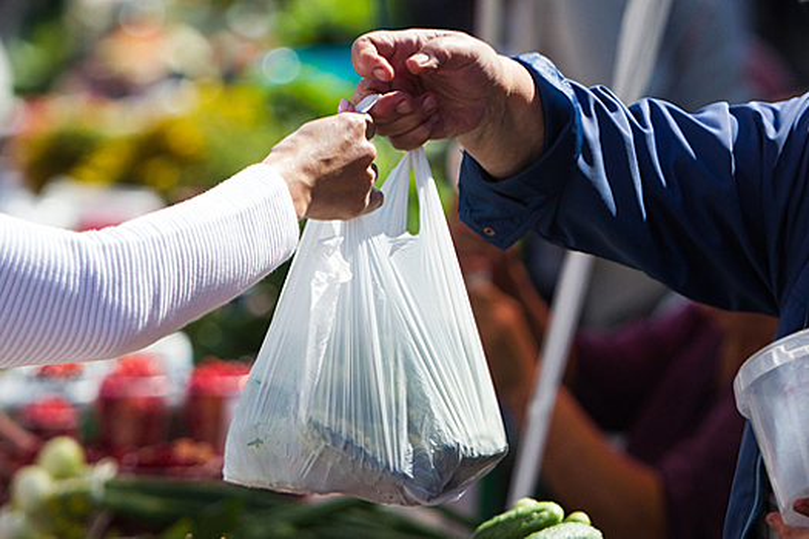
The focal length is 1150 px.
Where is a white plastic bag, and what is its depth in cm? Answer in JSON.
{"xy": [370, 365], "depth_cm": 87.8}
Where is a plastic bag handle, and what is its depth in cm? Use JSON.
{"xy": [402, 196], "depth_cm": 95.4}
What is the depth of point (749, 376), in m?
0.806
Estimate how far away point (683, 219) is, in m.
0.963
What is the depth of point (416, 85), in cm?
96.9
